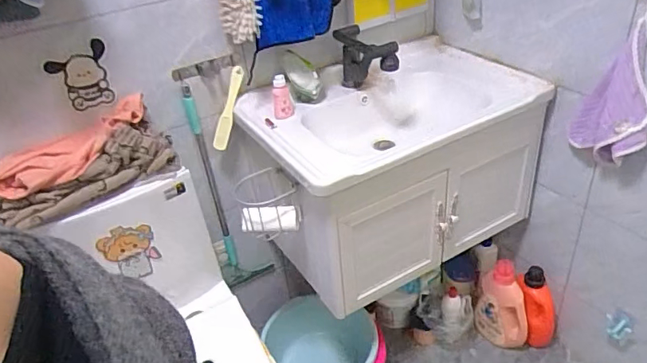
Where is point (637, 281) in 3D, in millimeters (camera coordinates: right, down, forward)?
(807, 257, 1273)

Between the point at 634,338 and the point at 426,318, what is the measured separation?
1.829 feet

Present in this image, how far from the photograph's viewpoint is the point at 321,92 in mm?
1328

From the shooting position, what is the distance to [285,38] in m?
1.190

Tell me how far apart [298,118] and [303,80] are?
0.318 feet

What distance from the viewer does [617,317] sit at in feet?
4.454

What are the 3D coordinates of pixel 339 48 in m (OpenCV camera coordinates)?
(0.041, -0.353, 1.311)

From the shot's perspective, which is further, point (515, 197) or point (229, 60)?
point (515, 197)

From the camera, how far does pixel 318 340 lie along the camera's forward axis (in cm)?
165.3

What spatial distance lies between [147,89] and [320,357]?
1.025 m

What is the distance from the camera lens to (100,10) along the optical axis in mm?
994

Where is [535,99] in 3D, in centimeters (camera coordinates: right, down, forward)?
(51.6, -19.9, 121.0)

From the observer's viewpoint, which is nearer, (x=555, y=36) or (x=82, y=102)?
(x=82, y=102)

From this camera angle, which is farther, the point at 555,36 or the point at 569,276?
the point at 569,276

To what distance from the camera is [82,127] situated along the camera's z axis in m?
1.092

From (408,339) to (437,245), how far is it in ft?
1.704

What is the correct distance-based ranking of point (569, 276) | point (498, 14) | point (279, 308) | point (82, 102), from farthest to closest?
point (279, 308) → point (569, 276) → point (498, 14) → point (82, 102)

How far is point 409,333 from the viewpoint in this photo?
5.455 feet

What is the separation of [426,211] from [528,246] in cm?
53.1

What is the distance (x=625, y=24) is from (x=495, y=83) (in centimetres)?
40.8

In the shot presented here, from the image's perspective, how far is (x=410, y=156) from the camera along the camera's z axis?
3.478 feet

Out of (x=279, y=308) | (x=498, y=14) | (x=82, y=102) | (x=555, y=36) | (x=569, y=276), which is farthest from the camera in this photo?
(x=279, y=308)

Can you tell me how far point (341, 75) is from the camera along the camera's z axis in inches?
52.96
